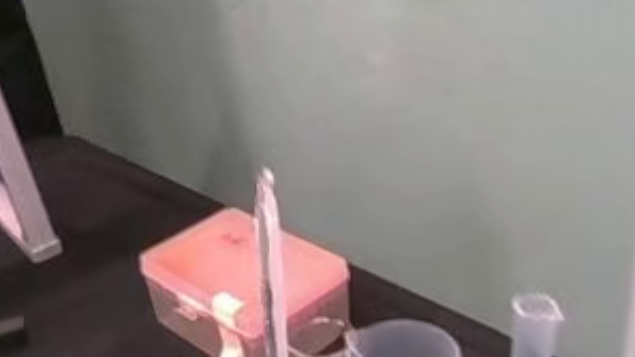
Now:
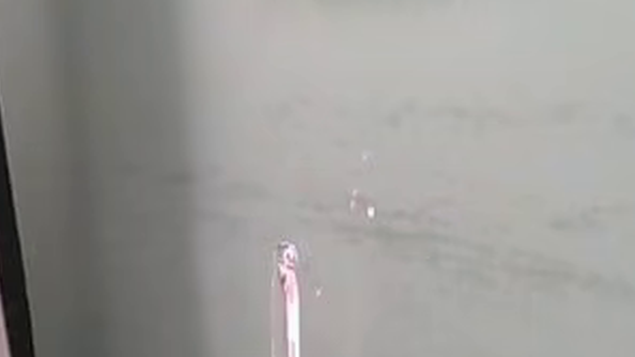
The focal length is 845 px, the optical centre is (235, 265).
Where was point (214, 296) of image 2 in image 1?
[230, 4]
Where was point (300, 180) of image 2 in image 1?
out of view
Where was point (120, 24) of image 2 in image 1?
out of view
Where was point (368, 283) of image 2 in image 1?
out of view
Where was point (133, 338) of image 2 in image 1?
[152, 59]
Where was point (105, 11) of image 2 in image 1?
out of view
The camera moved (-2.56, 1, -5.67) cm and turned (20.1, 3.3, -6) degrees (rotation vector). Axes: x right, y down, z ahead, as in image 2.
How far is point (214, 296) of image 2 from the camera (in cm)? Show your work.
Same point in image 1: (230, 4)
Lens distortion: small
Without the rotation = (230, 4) rotated by (-20.1, -3.3, 6) degrees = (193, 306)
Parallax in x = 193 - 214 = -21 px
Pixels from centre = 193 - 235 = -42 px
Depth = (focal length * move right - pixels from centre * move ahead) / parallax = (845 * (-2.56) - (-42) * (-5.67)) / (-21) = (-2163.2 - 238.14) / (-21) = -2401.34 / (-21) = 114.3 cm
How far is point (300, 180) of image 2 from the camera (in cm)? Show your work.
Same point in image 1: out of view, so can't triangulate
Depth by eye: about 96.7 cm
